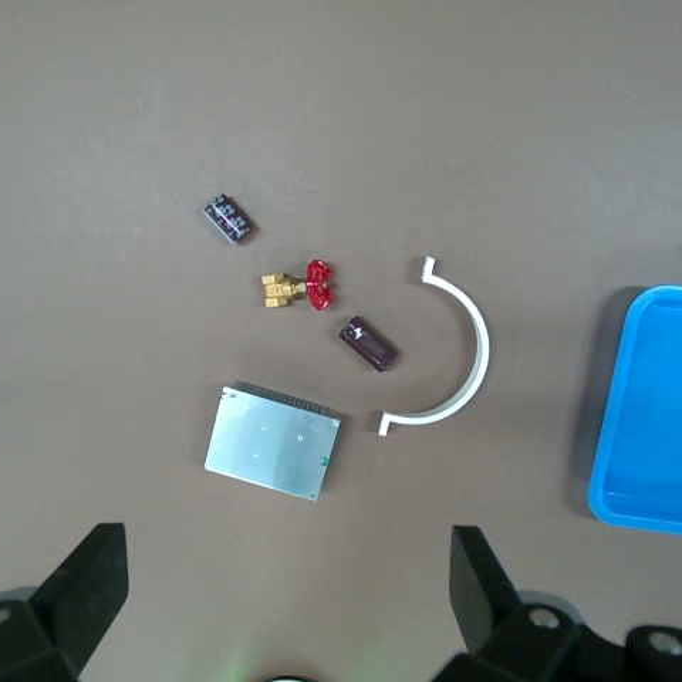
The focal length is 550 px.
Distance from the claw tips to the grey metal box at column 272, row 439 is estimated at 435 mm.
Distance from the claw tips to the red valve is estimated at 415 mm.
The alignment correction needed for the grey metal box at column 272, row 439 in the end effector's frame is 45 mm left and 75 mm down.
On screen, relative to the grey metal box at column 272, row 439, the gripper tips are lower.
